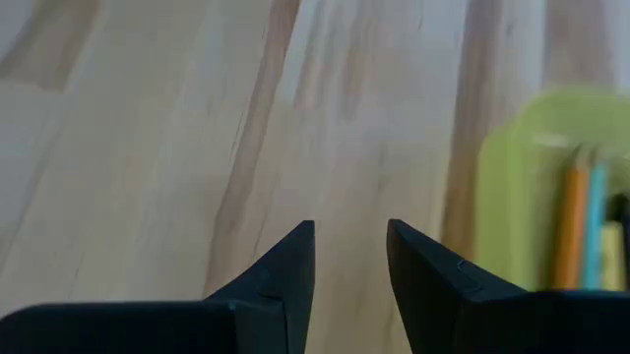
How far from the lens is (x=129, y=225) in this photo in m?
0.134

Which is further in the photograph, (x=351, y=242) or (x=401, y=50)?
(x=401, y=50)

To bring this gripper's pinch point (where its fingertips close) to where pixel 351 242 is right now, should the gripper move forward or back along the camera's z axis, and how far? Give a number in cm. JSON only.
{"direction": "forward", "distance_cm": 3.1}

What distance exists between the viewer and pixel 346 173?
14.7 centimetres

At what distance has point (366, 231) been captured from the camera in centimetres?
14.2

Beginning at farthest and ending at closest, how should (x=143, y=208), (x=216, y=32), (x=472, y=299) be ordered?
(x=216, y=32), (x=143, y=208), (x=472, y=299)

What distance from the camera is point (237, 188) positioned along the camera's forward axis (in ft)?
0.464

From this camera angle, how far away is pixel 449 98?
15.9 cm

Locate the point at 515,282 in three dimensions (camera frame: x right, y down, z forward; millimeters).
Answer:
(86, 47, 141)

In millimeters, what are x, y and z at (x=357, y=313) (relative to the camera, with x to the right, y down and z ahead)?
(15, 57, 134)

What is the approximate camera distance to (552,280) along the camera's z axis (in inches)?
5.58

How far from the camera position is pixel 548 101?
0.537 feet

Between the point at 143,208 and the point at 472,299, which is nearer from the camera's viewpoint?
the point at 472,299

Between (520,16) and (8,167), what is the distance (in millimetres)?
260

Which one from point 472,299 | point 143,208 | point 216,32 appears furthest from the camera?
point 216,32

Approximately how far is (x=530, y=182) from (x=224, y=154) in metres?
0.145

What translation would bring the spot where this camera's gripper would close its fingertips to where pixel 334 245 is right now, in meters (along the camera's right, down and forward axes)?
(-0.005, 0.011, 0.030)

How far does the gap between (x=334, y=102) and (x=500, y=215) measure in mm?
94

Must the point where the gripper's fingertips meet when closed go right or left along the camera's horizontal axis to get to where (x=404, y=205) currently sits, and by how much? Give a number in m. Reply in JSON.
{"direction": "right", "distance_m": 0.027}

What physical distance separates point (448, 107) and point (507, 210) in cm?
5.7

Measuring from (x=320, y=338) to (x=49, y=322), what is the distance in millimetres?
112

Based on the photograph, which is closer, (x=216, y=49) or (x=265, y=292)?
(x=265, y=292)

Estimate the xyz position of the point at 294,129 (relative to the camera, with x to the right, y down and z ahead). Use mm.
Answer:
(-12, -23, 149)

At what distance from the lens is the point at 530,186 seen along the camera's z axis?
152 mm

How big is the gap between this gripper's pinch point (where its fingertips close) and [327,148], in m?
0.051

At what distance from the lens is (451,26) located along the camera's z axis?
0.554 ft

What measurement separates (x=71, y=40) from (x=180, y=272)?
0.400 feet
